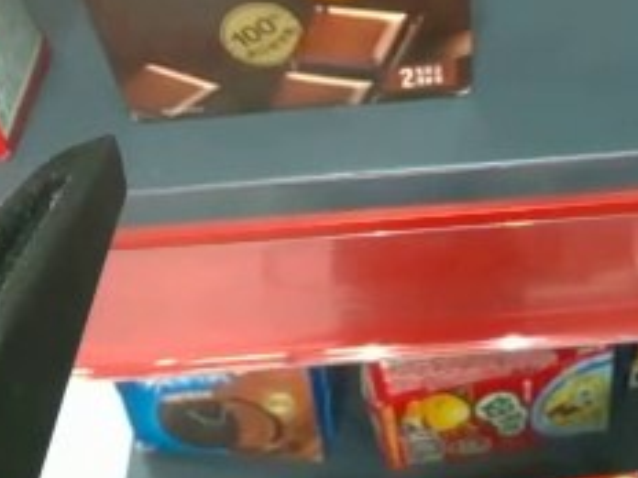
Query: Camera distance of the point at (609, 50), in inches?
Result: 9.1 inches or so.
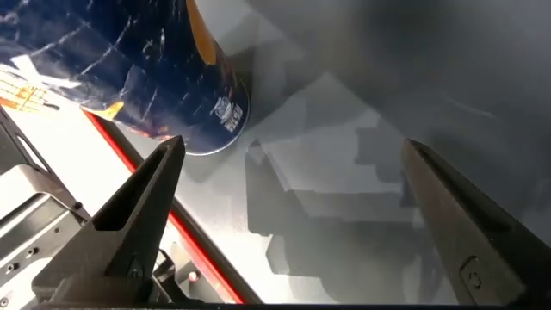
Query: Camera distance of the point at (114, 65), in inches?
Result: 3.4 inches or so.
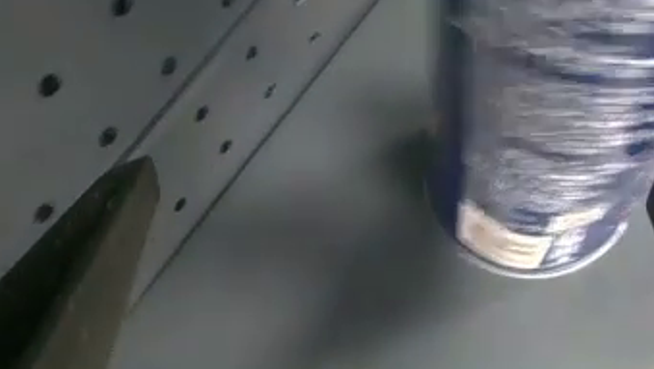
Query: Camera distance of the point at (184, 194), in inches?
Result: 8.3 inches or so.
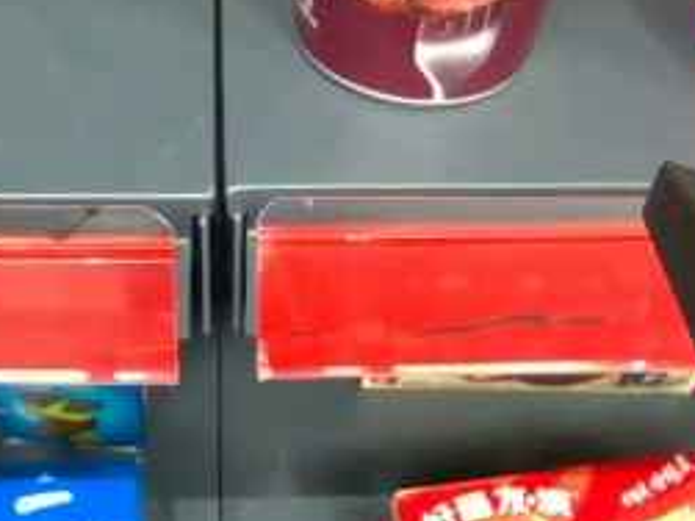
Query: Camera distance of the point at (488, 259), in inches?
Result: 8.7 inches or so.
